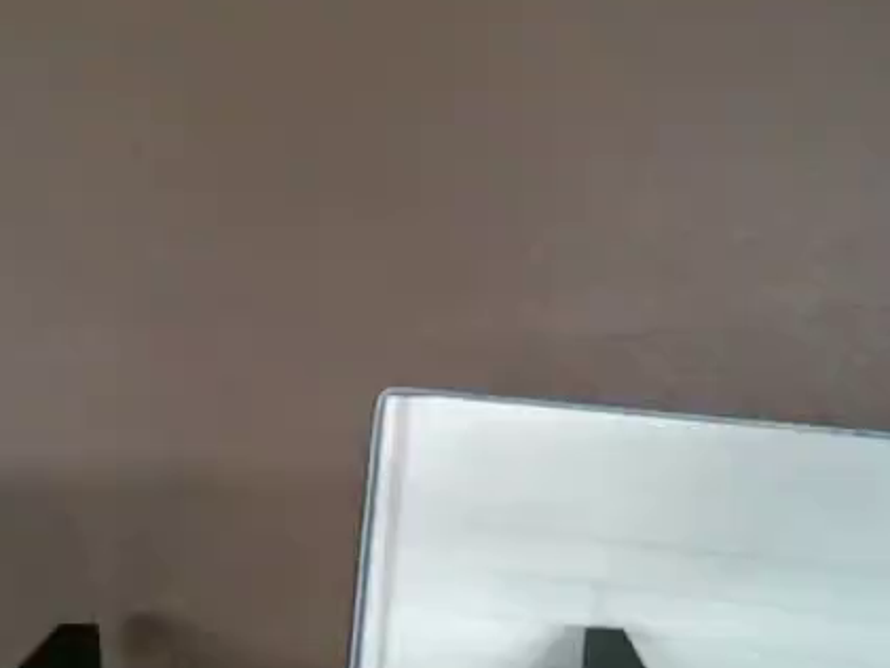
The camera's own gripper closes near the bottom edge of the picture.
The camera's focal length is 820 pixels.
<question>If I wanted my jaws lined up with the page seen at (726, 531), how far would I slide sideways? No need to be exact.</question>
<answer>3 inches to the right.</answer>
